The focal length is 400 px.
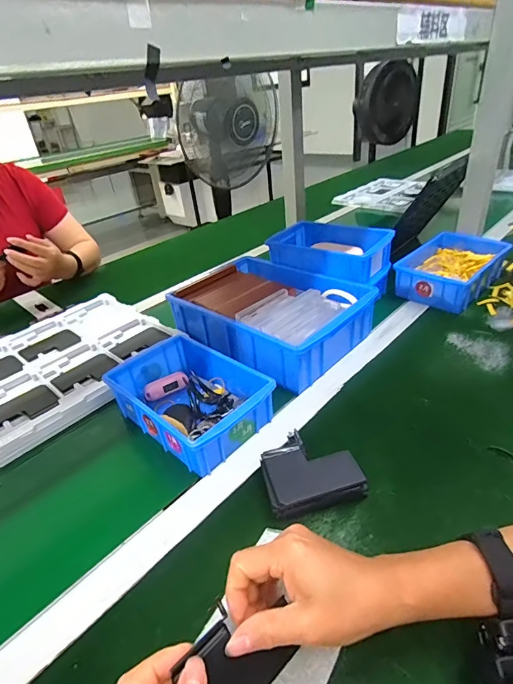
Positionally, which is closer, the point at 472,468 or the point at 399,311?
the point at 472,468

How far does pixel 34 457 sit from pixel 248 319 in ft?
1.101

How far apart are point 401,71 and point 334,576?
197.1 centimetres

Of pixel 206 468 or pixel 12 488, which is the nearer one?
pixel 206 468

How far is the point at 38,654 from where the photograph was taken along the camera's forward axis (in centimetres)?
31.4

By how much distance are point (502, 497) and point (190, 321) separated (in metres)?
0.482

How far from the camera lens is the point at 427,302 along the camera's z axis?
72.5 cm

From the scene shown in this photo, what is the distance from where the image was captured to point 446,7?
48.5 cm

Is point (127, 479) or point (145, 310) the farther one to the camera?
point (145, 310)

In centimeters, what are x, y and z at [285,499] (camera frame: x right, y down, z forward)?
(2.8, 15.2, 38.4)

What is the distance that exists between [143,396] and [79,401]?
0.086 metres

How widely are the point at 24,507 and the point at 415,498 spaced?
1.553 ft

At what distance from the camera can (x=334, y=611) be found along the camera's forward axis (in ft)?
0.845

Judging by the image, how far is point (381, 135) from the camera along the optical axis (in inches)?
72.75

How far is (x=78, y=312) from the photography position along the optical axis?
763 millimetres

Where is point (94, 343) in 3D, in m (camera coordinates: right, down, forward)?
(-0.274, 0.002, 0.675)

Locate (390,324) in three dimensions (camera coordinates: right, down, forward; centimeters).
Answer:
(22.8, -3.0, 67.7)

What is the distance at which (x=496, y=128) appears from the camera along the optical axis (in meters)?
0.670

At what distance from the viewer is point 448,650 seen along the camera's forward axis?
288 millimetres

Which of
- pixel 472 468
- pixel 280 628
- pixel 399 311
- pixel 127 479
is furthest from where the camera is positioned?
pixel 399 311

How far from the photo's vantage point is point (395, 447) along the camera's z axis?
466mm

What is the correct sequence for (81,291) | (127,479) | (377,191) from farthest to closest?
(377,191) > (81,291) > (127,479)

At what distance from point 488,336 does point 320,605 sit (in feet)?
1.745
